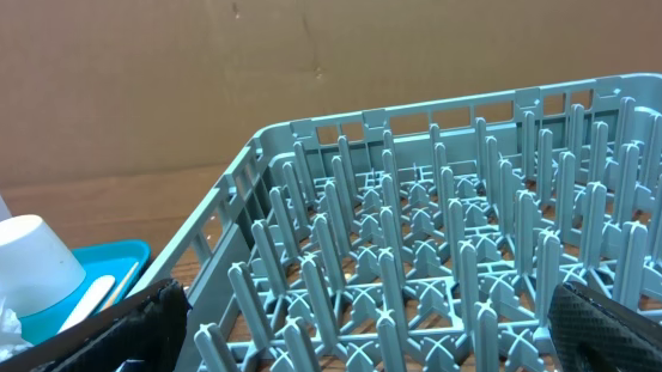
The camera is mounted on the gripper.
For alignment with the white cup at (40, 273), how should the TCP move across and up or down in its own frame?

Go 33.3 cm left and 19.5 cm down.

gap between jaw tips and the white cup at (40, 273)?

45.0 cm, roughly.

